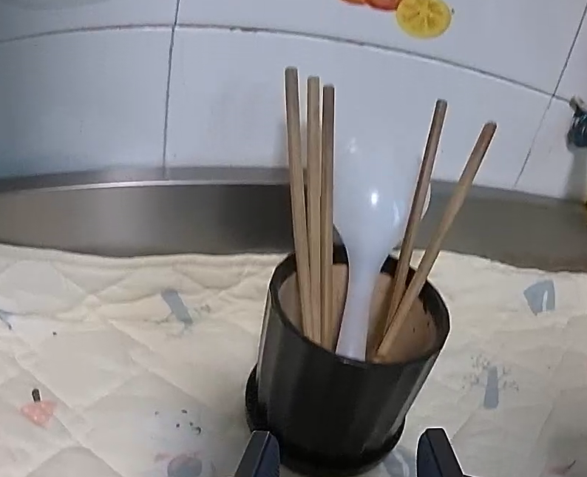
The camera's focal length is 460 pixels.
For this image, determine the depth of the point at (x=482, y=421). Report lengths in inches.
12.4 in
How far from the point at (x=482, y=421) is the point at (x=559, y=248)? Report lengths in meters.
0.248 m
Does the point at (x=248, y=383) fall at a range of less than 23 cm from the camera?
No
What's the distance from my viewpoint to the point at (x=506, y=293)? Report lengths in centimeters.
41.7 cm
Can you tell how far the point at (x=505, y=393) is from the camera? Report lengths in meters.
0.340 m
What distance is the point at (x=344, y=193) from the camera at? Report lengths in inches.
11.4 in
